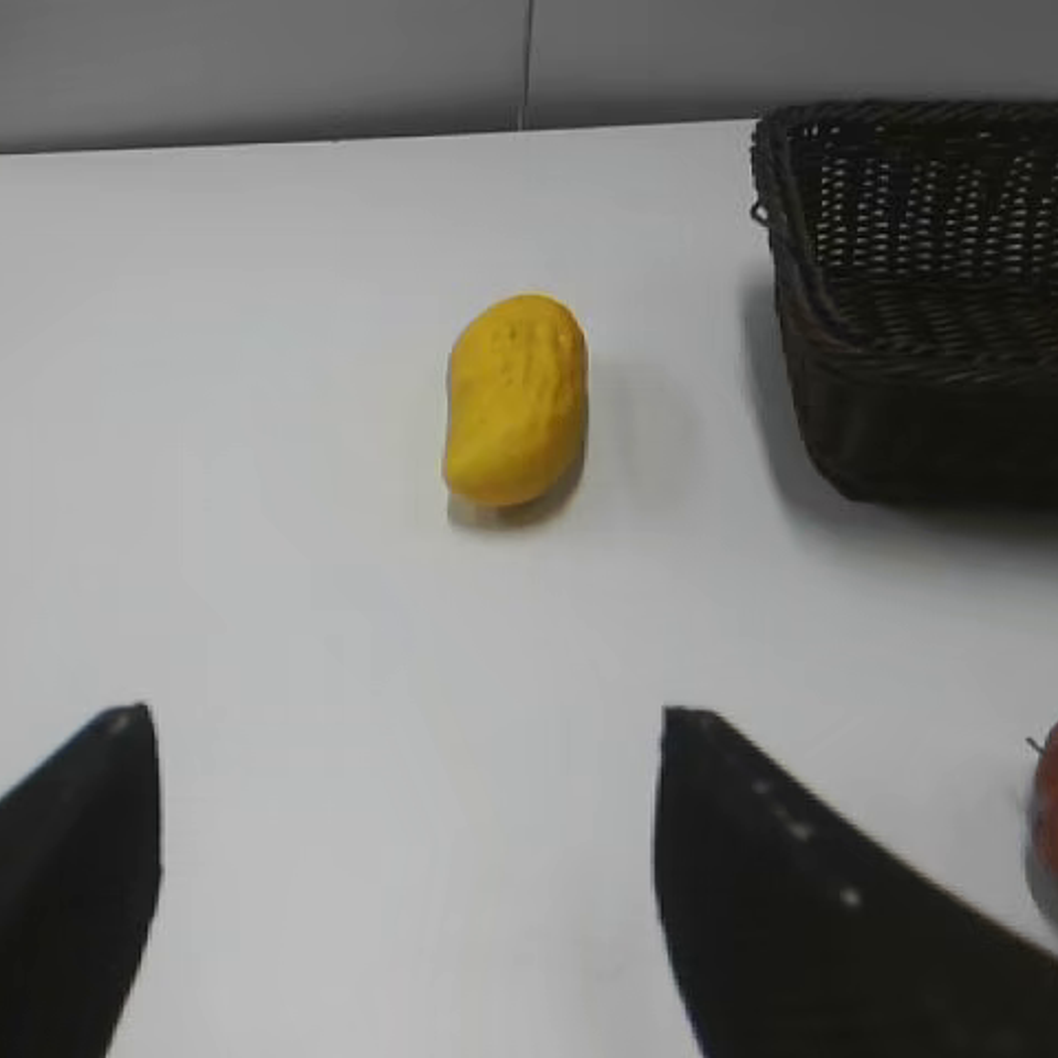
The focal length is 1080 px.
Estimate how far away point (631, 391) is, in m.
0.515
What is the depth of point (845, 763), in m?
0.385
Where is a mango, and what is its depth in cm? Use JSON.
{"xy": [514, 400], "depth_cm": 44.2}
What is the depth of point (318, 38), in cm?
67.4
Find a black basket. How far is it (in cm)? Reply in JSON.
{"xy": [933, 285], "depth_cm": 53.6}
